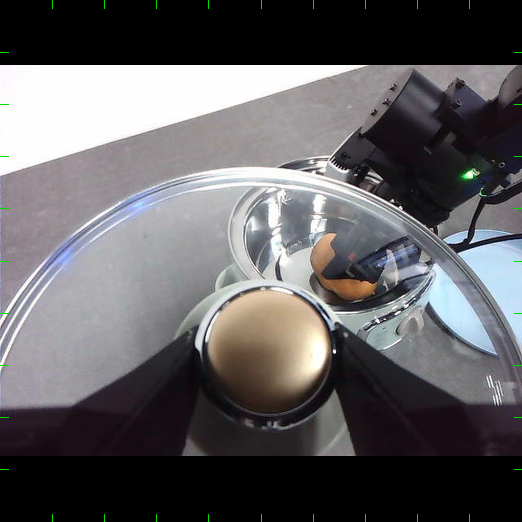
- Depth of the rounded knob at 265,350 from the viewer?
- 0.095 metres.
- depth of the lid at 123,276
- Maybe 0.574 metres.
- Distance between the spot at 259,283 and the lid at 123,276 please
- They're about 0.513 metres apart.
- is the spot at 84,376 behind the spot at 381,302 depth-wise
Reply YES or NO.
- YES
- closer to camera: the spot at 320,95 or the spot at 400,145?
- The spot at 400,145 is the nearer one.
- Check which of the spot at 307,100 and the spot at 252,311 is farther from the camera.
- I'd go with the spot at 307,100.
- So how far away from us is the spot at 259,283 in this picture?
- Around 0.111 metres.
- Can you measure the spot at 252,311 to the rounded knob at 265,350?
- It's about 0.012 metres.
